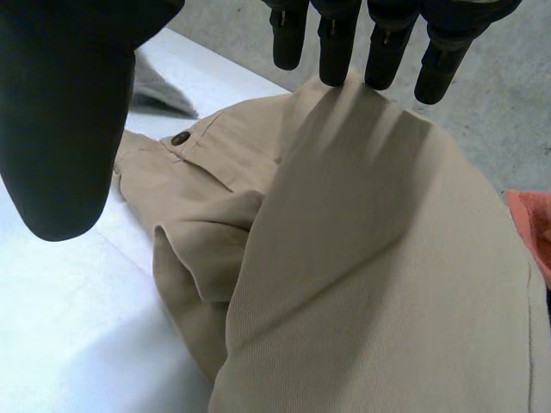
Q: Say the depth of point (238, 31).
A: 72.5 centimetres
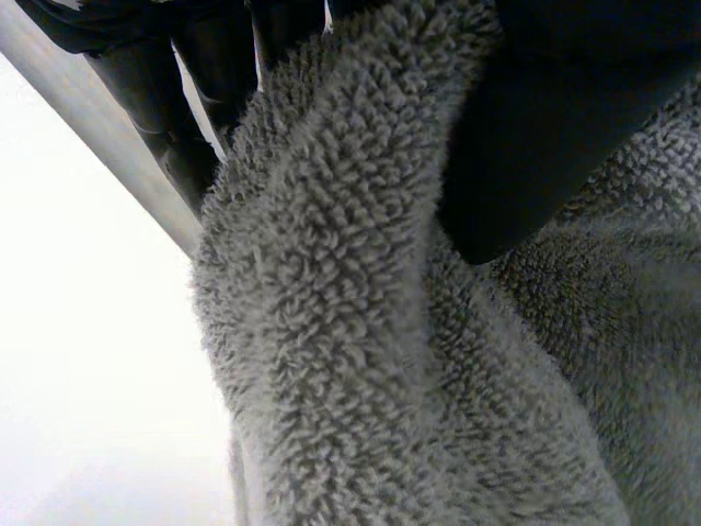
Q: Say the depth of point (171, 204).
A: 48.0 centimetres
